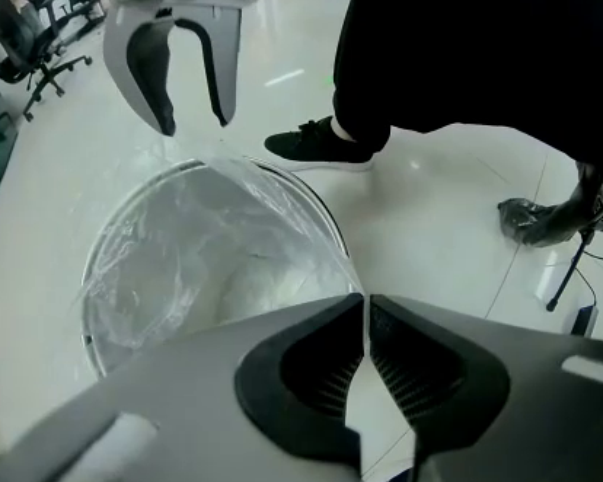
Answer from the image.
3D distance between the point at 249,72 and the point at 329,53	36.2 centimeters
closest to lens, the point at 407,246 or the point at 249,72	The point at 407,246
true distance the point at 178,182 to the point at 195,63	105.8 centimeters
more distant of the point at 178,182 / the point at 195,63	The point at 195,63
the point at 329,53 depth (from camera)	73.9 centimeters
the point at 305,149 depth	49.8 centimeters
